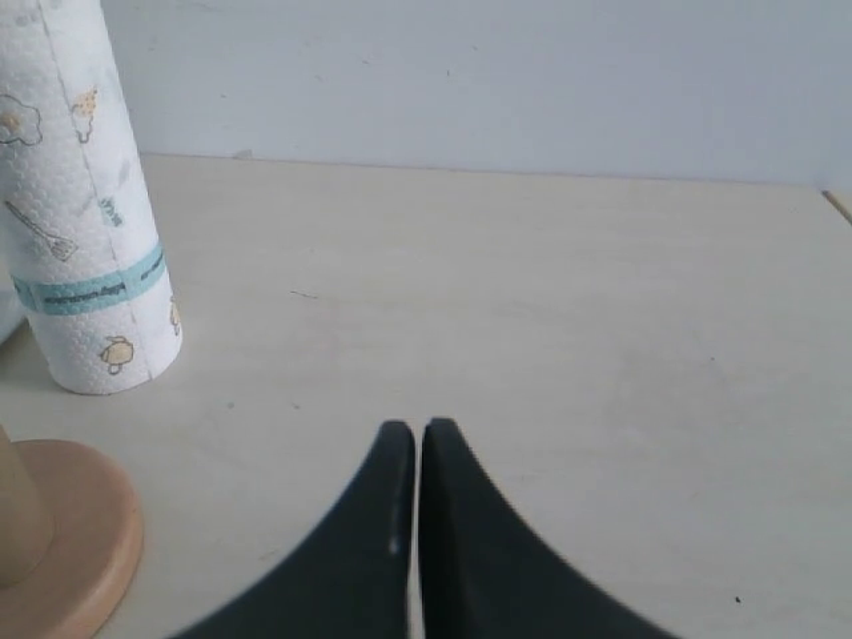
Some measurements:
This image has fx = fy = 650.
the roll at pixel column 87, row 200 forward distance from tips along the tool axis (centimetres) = 24
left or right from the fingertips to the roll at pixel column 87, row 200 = left
